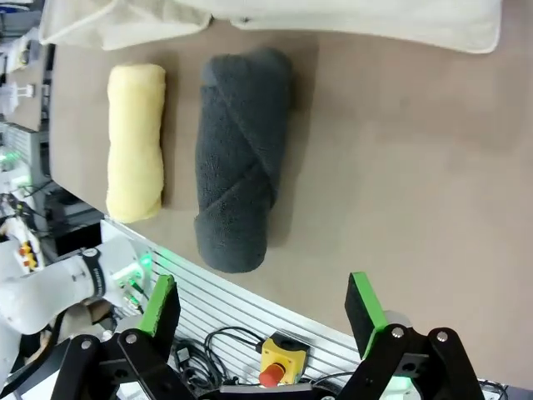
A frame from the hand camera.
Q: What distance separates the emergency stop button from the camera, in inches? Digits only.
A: 19.5
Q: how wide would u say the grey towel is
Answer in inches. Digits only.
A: 3.2
